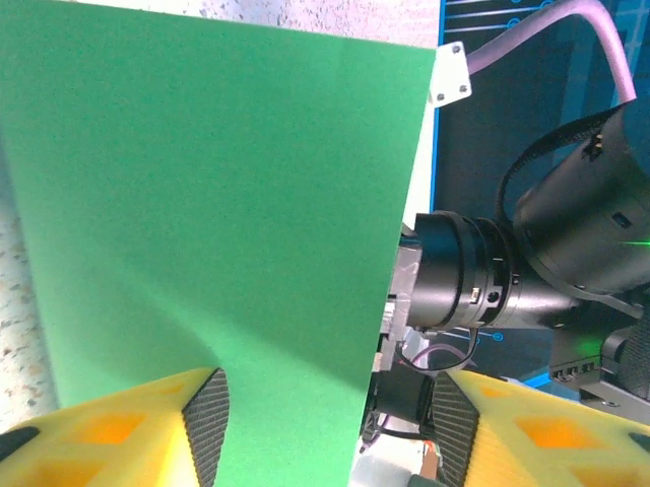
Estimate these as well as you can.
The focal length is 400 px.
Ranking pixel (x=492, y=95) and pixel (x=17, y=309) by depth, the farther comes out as pixel (x=492, y=95).
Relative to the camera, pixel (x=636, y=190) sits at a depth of 12.1cm.
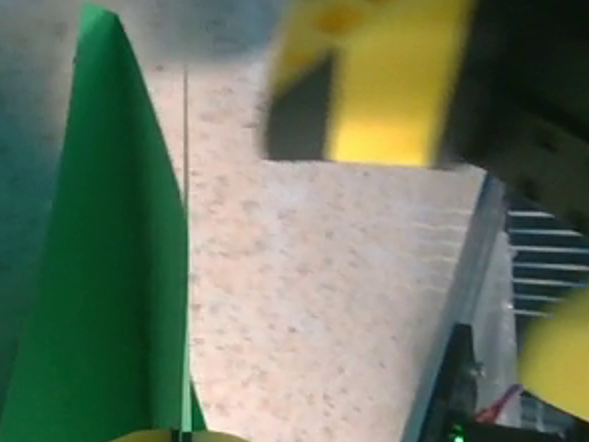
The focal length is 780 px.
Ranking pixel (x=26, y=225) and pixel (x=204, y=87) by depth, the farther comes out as pixel (x=204, y=87).
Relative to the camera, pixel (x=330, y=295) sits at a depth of 30.5cm.
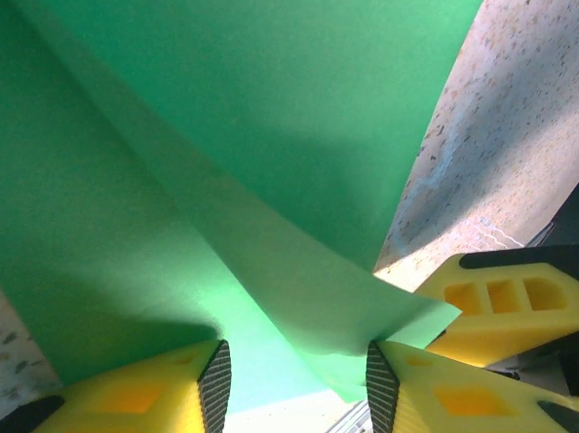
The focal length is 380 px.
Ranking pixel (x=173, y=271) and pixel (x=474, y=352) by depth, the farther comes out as pixel (x=474, y=352).
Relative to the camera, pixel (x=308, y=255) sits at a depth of 8.0cm.
